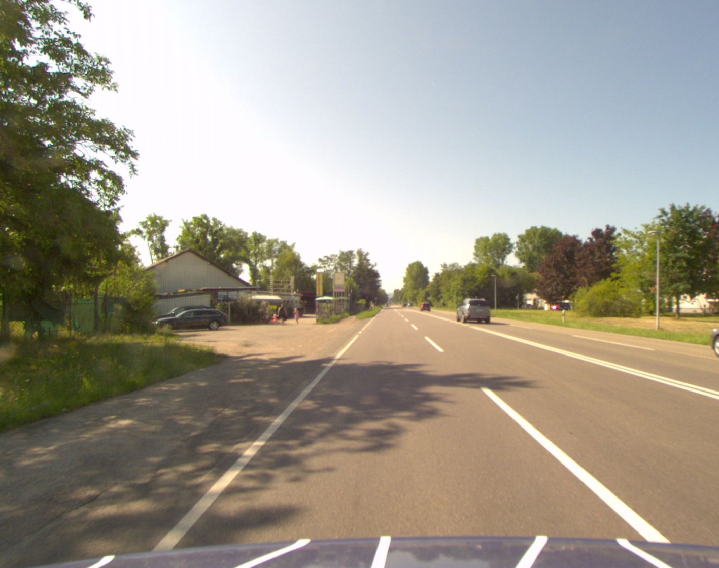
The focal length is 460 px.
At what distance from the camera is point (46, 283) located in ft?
49.9

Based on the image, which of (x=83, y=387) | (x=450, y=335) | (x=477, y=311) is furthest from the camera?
(x=477, y=311)

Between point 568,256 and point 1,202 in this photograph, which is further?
point 568,256

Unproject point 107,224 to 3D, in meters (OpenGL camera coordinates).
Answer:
(-7.45, 1.75, -14.40)

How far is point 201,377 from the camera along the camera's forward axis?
1172 centimetres

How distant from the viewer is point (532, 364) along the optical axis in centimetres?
1112

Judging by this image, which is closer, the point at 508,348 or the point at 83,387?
the point at 83,387

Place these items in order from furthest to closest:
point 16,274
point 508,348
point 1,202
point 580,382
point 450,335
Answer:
point 450,335 → point 16,274 → point 508,348 → point 1,202 → point 580,382

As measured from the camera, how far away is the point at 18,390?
7.96m

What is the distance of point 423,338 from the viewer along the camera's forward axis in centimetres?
1988

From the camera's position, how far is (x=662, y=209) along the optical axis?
3293 cm

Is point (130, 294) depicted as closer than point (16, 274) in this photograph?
No

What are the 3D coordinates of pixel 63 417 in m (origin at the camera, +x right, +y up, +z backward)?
(-4.56, -2.09, -7.37)

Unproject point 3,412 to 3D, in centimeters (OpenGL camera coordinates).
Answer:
(-459, -168, -624)

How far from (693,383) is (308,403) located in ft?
23.6

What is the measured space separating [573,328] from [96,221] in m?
23.7

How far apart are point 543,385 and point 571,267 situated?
5859 centimetres

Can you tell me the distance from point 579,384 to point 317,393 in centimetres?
493

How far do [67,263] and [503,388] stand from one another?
47.4 feet

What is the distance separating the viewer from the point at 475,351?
563 inches

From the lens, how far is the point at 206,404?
27.0 feet

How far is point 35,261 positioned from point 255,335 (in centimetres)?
1205

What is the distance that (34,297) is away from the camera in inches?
695
